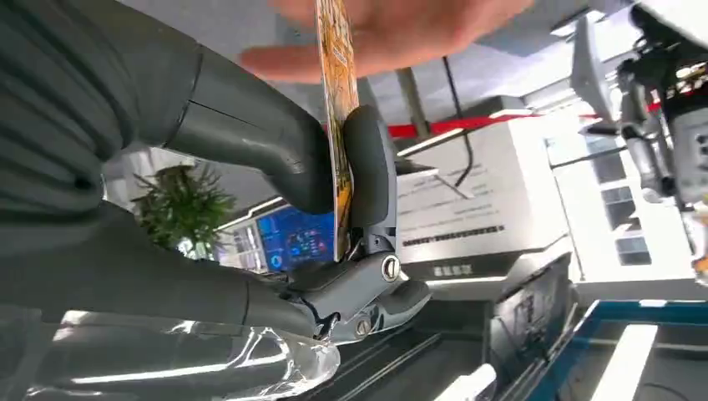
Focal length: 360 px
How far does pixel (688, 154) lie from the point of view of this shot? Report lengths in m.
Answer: 1.3m
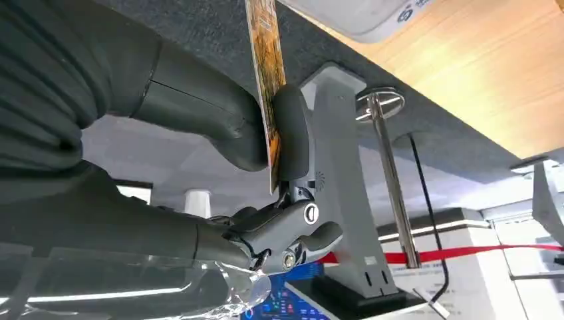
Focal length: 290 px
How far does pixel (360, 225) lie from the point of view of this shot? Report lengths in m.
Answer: 1.2m
